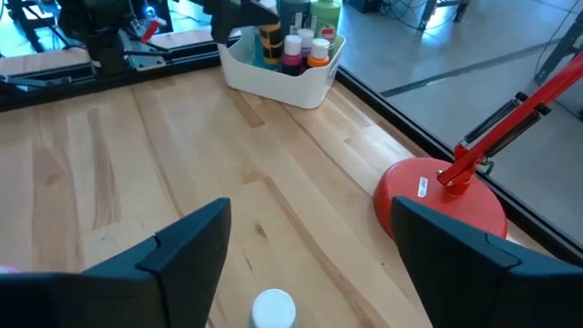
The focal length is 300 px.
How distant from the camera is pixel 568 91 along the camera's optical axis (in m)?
2.234

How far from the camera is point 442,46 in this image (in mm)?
2737

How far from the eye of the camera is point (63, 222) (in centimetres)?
32.4

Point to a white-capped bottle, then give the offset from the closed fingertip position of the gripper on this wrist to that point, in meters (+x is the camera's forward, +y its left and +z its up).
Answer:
(272,308), offset (0.073, 0.021, -0.072)

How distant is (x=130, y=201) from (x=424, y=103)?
2.088 m

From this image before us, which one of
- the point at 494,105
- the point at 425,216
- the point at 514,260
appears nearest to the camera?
the point at 514,260

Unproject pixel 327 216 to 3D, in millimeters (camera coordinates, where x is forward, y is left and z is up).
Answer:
(351, -44, -65)

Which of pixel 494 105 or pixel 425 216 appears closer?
pixel 425 216

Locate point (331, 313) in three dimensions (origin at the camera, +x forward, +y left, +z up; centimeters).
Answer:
(27.5, -3.8, -14.2)

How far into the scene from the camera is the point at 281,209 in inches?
13.94

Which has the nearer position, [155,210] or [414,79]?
[155,210]

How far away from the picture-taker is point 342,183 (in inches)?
15.26

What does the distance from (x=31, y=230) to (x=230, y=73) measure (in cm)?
34.1

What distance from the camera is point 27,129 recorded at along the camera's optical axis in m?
0.423

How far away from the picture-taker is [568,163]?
1.699 metres

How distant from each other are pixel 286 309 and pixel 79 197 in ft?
0.988

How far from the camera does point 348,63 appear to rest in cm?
240.2

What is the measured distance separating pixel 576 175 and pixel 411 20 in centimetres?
212.6
